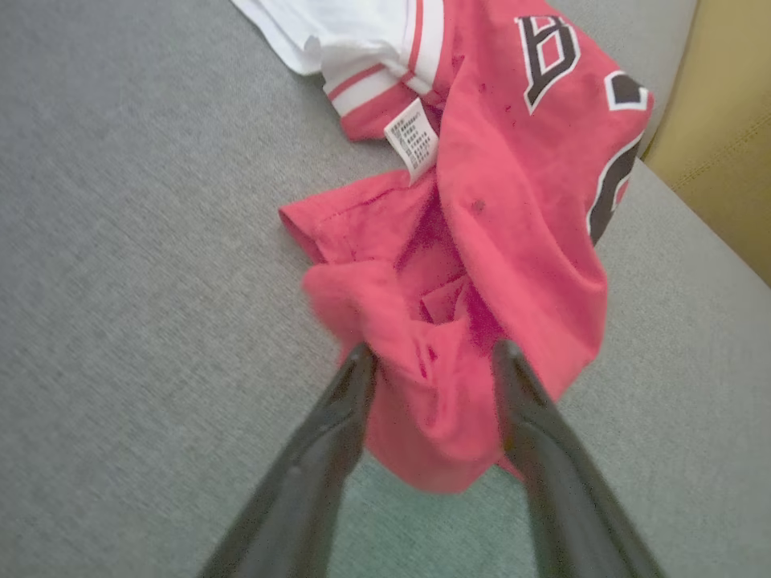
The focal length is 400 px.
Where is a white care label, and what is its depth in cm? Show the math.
Pixel: (413, 136)
Edges: (395, 152), (433, 129)
Size in pixels = sqrt((433 - 395)**2 + (152 - 129)**2) = 44 px
Physical size ~ 2.1 cm
Distance = focal length * physical size / size in pixels = 400 * 2.1 / 44 = 19.1 cm
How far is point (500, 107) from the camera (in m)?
0.188
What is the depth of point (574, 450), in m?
0.073
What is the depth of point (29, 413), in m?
0.127
